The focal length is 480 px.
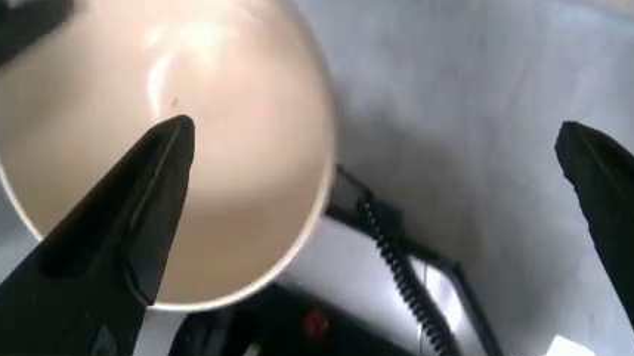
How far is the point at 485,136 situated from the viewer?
0.700 m

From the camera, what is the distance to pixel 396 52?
739 mm

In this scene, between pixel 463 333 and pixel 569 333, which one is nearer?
pixel 463 333

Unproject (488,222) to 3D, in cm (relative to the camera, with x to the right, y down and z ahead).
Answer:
(25.2, 6.5, 70.6)

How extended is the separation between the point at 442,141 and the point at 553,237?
0.207 m

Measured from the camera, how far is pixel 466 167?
71.2 cm

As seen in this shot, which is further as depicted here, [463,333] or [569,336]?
[569,336]

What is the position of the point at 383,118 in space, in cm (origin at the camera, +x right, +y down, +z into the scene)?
(10.5, -9.3, 75.3)

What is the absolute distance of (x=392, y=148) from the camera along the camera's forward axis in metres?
0.751

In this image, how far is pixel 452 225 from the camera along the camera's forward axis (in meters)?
0.725

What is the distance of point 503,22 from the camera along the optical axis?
67.9 centimetres

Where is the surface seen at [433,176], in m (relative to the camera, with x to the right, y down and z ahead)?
(0.178, -0.002, 0.731)

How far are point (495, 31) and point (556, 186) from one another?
24.0 cm

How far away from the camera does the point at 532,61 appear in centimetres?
66.9

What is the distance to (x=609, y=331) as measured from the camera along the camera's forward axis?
65.6cm

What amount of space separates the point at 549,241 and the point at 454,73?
0.278 metres

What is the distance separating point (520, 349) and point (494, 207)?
20.7 centimetres

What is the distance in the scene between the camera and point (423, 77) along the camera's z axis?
28.60 inches

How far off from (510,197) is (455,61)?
0.709 ft

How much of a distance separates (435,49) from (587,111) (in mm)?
232
